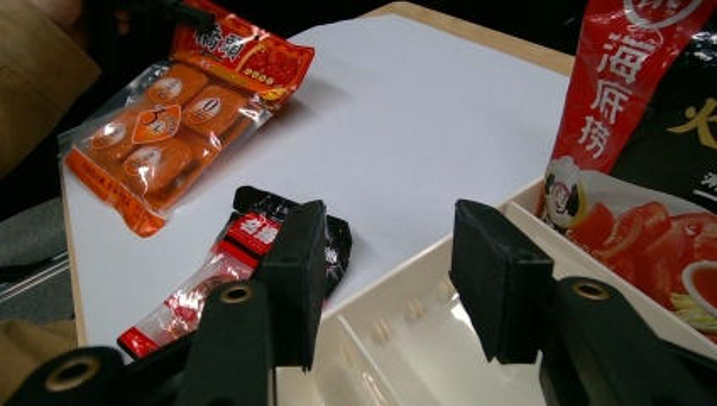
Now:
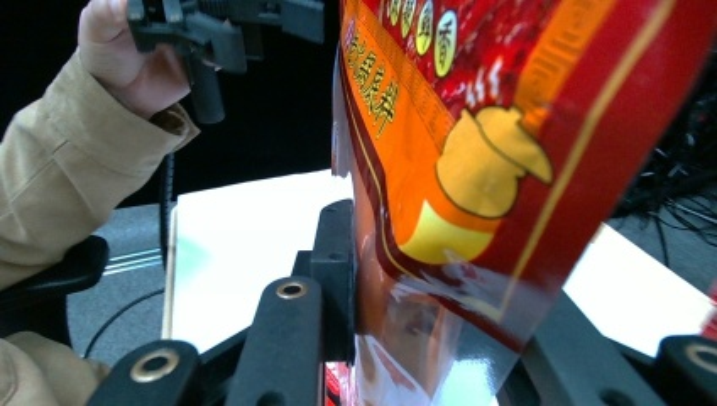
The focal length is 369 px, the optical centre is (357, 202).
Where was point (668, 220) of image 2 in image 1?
hidden
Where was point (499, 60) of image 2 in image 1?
moved
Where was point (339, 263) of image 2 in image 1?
on the gripper
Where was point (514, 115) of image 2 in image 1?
moved
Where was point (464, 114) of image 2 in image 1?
moved
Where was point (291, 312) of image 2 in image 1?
on the gripper
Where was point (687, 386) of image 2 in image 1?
on the gripper
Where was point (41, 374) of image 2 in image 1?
out of view
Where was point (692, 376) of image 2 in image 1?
on the gripper
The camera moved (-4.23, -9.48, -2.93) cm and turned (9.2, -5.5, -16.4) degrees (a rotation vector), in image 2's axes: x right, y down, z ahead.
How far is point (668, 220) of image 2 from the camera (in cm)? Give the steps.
In image 1: hidden, so can't triangulate
Depth by eye ~ 154.7 cm
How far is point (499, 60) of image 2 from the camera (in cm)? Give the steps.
In image 1: it moved, so can't triangulate
Depth by eye ~ 4.3 cm
